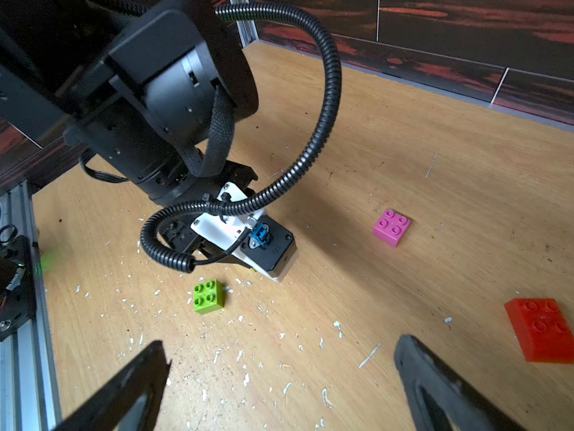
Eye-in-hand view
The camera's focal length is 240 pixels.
the red brick at (539, 330) lateral offset from the jaws: 8.9in to the right.
the pink brick at (390, 226) left/right of gripper: Right.
forward gap from the fingertips along the tool axis to the pink brick at (390, 226): 7.7in.
axial distance tip to the red brick at (539, 330): 3.3in.
